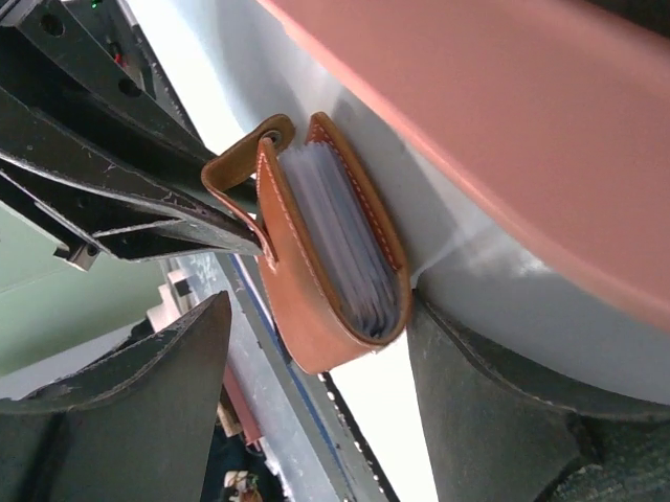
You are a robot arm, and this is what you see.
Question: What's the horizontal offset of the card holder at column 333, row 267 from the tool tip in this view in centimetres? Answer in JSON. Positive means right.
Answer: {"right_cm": 0.4}

